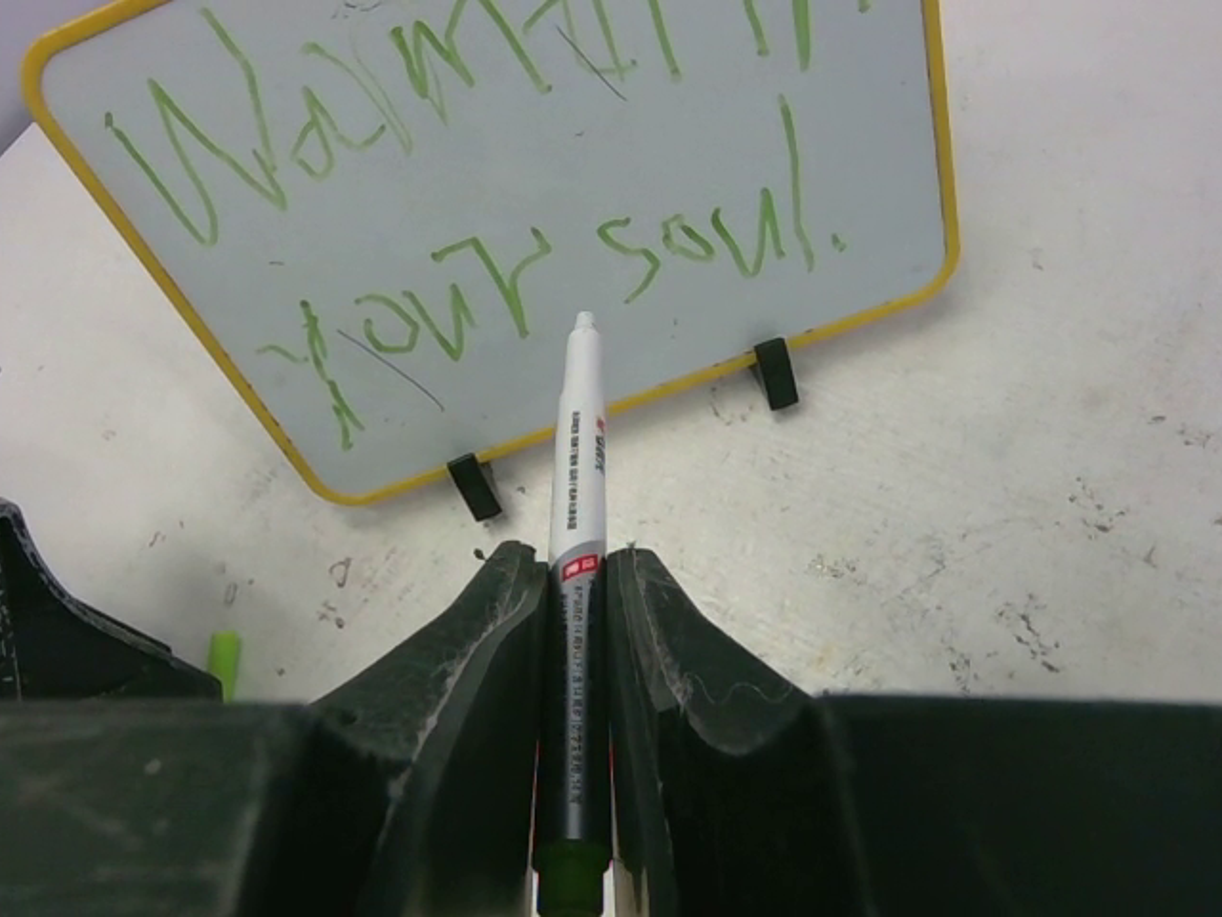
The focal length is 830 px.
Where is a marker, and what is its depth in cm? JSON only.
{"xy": [571, 765], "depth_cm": 10.5}
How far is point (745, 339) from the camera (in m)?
0.35
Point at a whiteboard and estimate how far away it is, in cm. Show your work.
Location: (392, 176)
Endpoints: (136, 251), (955, 251)
Size in the image = 955 − 136 = 819 px
Real size ≈ 31.9 cm
Distance = focal length × real size / size in the image = 830 × 31.9 / 819 = 32.3 cm
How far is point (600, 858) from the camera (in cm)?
9.9
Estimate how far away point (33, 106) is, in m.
0.27
